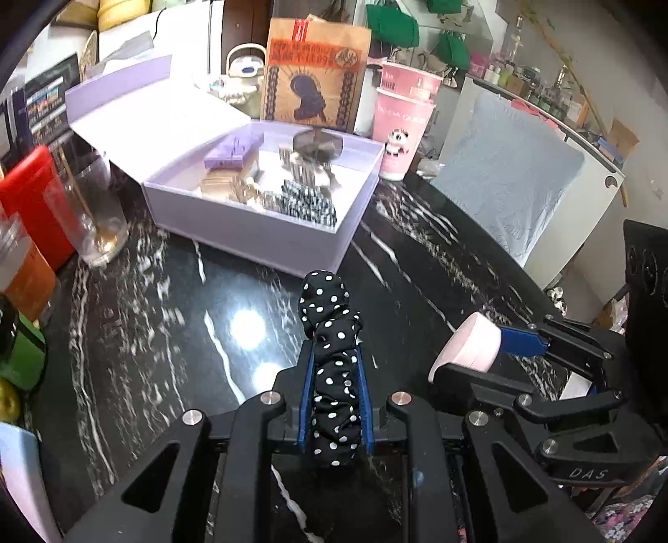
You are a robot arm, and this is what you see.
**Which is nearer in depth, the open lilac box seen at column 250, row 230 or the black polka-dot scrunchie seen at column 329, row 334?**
the black polka-dot scrunchie

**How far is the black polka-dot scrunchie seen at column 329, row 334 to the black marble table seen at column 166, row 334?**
0.146 meters

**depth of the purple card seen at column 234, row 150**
0.253 meters

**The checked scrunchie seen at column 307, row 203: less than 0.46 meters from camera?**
yes

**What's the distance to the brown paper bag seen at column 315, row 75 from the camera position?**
0.291 meters

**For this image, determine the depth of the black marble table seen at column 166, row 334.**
0.172 meters

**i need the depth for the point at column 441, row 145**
1.725 meters

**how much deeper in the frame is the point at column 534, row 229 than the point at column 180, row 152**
0.358 meters

